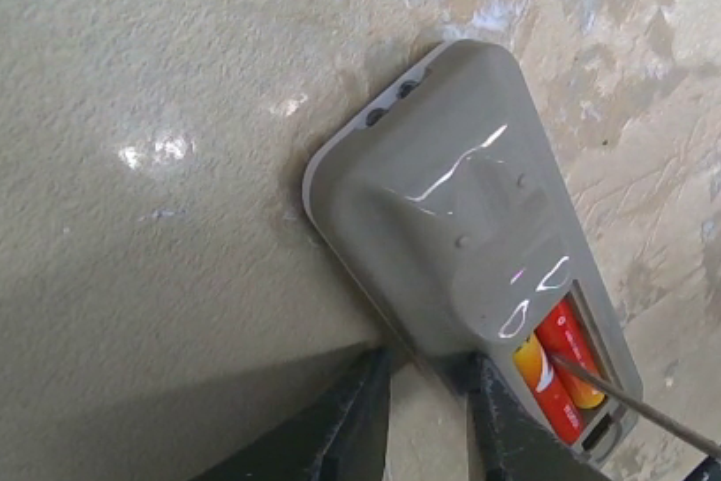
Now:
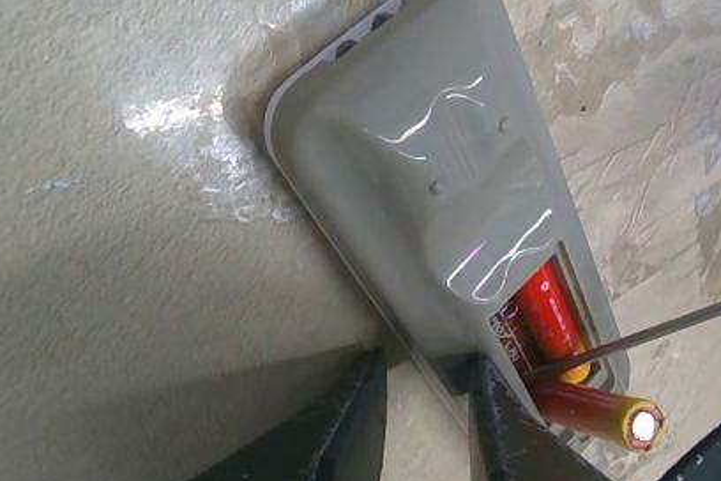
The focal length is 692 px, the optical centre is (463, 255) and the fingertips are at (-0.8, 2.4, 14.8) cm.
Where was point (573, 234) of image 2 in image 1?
[587, 273]
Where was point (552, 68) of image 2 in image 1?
[578, 106]
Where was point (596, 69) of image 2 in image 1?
[616, 107]
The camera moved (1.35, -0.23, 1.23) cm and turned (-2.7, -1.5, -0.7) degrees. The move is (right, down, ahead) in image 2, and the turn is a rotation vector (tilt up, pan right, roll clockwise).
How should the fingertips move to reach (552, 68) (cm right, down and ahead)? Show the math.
Same point in image 1: (578, 106)
Lens distortion: small
Without the rotation = (578, 106) rotated by (2.7, 1.5, 0.7) degrees = (600, 72)
Disparity in x = 600 − 552 = 48 px
Pixels from centre = 600 − 463 = 137 px
Depth = (focal length × move right − pixels from centre × move ahead) / disparity = (692 × 1.35 − 137 × 1.23) / 48 = (934.2 − 168.51) / 48 = 765.69 / 48 = 16.0 cm
Right of the camera = (x − centre x) × depth / focal length = (552 − 463) × 16.0 / 692 = 2.1 cm
Down from the camera = (y − centre y) × depth / focal length = (68 − 255) × 16.0 / 692 = -4.3 cm
From the fingertips = (right, down, depth) − fingertips = (2.1, -4.3, 16.0) − (-0.8, 2.4, 14.8) = (2.9, -6.7, 1.2) cm
Would closing now pinch that exact spot? no
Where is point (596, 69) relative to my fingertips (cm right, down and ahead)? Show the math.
Same point in image 1: (616, 107)
Lens distortion: small
Without the rotation = (616, 107) rotated by (2.7, 1.5, 0.7) degrees = (639, 74)
Disparity in x = 639 − 596 = 43 px
Pixels from centre = 639 − 463 = 176 px
Depth = (focal length × move right − pixels from centre × move ahead) / disparity = (692 × 1.35 − 176 × 1.23) / 43 = (934.2 − 216.48) / 43 = 717.72 / 43 = 16.7 cm
Right of the camera = (x − centre x) × depth / focal length = (596 − 463) × 16.7 / 692 = 3.2 cm
Down from the camera = (y − centre y) × depth / focal length = (69 − 255) × 16.7 / 692 = -4.5 cm
From the fingertips = (right, down, depth) − fingertips = (3.2, -4.5, 16.7) − (-0.8, 2.4, 14.8) = (4.0, -6.9, 1.9) cm
Would closing now pinch that exact spot? no
